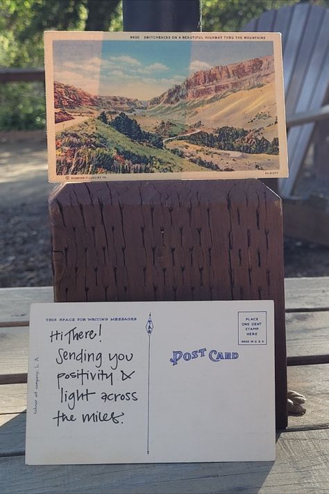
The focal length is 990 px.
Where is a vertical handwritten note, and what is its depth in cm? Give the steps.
Position in the image: (147, 384)
Endpoints: (28, 384), (272, 384)
Apparent size = 272 - 28 = 244 px
True size ≈ 13.9 cm
Depth = focal length · true size / apparent size = 990 · 13.9 / 244 = 56.4 cm
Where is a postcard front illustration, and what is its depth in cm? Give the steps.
Position in the image: (164, 105)
Endpoints: (47, 103), (282, 108)
Apparent size = √((282 - 47)² + (108 - 103)²) = 235 px
True size ≈ 13.7 cm
Depth = focal length · true size / apparent size = 990 · 13.7 / 235 = 57.7 cm
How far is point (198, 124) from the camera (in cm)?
58.1
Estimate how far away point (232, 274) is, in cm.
58.1
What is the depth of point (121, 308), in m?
0.571
